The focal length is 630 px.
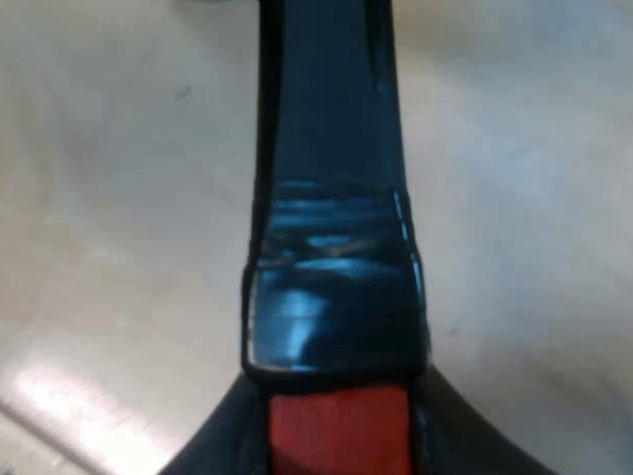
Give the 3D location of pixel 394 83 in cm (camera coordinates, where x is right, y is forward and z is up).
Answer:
(3.0, 24.6, 6.0)

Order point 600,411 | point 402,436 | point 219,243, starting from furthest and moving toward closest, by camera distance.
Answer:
point 219,243 → point 600,411 → point 402,436

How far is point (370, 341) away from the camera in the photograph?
0.087 m

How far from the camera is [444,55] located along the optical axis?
0.247m

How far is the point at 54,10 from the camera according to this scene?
10.49 inches

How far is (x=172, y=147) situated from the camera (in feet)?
0.801

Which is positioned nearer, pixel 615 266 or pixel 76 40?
pixel 615 266

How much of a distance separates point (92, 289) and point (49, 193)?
1.68 inches

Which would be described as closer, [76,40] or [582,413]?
[582,413]

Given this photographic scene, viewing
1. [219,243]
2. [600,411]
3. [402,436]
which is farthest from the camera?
[219,243]

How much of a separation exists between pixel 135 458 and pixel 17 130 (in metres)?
0.135

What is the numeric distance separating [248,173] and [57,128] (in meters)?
0.078

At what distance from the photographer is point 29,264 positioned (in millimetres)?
235

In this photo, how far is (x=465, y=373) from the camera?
210 millimetres

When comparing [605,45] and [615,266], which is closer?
[615,266]

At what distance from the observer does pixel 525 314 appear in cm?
21.4

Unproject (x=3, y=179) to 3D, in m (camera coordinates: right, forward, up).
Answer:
(-0.119, 0.246, 0.022)

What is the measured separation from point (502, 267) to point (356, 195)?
5.59 inches

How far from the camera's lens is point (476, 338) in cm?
21.3

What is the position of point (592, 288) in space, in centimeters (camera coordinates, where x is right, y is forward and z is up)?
(9.4, 21.5, -1.7)

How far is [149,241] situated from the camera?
0.766ft

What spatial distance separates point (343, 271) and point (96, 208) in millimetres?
174
